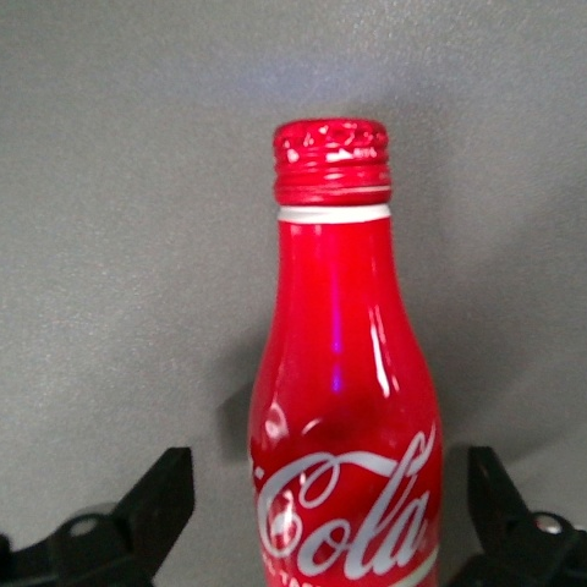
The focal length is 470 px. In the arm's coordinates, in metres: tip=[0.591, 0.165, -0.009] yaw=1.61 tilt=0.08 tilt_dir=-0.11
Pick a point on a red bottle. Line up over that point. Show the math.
Red bottle: at (345, 431)
Going straight down, the gripper lands at: (325, 455)
Gap right in the image ~ 0.009 m
Gap up in the image ~ 0.034 m
Image right, in the arm's axes = (cos(yaw), sin(yaw)) = (cos(1.61), sin(1.61)) = (-0.039, 0.999)
Image up, in the arm's axes = (-sin(yaw), cos(yaw)) = (-0.999, -0.039)
Move = gap right * image right + gap up * image up = 0.009 * (-0.039, 0.999) + 0.034 * (-0.999, -0.039) = (-0.034, 0.008) m
New position = tip + move = (0.591, 0.165) + (-0.034, 0.008) = (0.557, 0.173) m
Length of the move = sqrt((-0.034)**2 + 0.008**2) = 0.035 m
Lined up already (within 0.02 m)? 0.035 >= 0.02, so no
